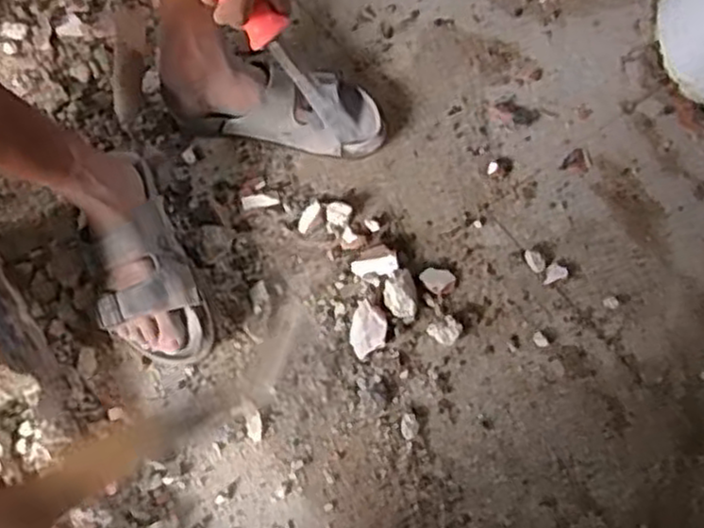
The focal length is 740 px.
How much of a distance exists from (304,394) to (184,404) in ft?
0.42

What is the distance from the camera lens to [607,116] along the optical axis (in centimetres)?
89.5

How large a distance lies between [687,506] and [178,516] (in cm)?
49.5

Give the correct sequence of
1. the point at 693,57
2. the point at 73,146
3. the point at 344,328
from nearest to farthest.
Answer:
the point at 73,146
the point at 344,328
the point at 693,57

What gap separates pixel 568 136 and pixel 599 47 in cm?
15.1

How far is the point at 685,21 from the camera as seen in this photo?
2.898 ft

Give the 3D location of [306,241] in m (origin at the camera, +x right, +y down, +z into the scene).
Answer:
(-0.053, -0.026, 0.850)

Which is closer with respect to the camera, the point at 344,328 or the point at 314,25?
the point at 344,328

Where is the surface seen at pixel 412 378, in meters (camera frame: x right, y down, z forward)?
(0.064, 0.121, 0.776)

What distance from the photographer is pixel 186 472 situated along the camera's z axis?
0.75m

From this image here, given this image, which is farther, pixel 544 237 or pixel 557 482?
pixel 544 237

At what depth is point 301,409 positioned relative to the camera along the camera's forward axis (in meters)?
0.77

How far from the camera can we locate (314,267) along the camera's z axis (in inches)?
32.96

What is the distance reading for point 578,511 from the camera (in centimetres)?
71.4

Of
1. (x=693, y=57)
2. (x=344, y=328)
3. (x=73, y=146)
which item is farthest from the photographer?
(x=693, y=57)

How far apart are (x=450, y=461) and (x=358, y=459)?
93 millimetres

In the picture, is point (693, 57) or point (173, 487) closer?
point (173, 487)

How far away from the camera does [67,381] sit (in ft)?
2.57

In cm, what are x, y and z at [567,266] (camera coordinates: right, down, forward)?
(23.9, 0.3, 81.6)

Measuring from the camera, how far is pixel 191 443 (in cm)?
76.4

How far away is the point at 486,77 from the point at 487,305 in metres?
0.31

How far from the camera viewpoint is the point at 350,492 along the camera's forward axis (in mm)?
735

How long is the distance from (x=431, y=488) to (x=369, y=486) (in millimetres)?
62
